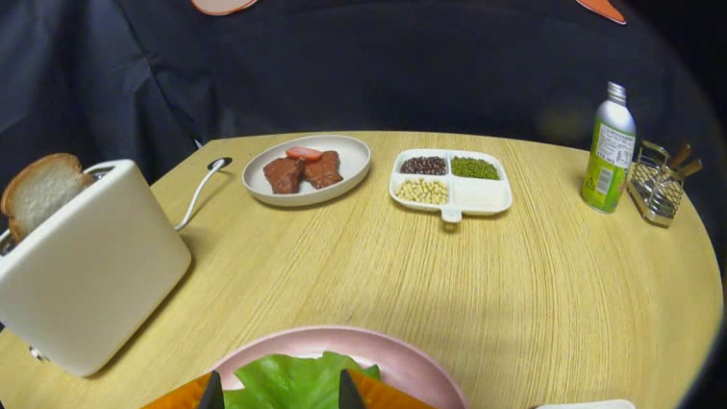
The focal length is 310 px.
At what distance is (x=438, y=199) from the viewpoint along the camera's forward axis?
1.224 ft

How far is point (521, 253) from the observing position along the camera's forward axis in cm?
30.2

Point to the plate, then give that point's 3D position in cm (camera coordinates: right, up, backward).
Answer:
(423, 370), at (4.7, -12.1, -18.2)

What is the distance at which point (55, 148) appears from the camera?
1.829 ft

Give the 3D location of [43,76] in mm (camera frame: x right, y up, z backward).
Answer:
(-845, 499, -477)

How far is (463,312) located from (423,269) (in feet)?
0.213

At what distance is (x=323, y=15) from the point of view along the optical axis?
1.918 ft

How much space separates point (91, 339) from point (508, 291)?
39.8 cm

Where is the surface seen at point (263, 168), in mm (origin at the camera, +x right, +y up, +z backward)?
(-163, 71, -511)

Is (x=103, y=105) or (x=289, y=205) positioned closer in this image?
(x=289, y=205)

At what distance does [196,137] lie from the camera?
0.957m

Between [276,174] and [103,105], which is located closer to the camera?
[276,174]

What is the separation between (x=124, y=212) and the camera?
0.230 m

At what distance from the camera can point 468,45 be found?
0.530 m

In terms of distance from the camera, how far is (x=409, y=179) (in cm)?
41.6

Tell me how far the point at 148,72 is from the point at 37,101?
38.5 cm

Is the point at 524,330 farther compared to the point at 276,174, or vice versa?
the point at 276,174

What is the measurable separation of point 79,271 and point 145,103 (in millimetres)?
876
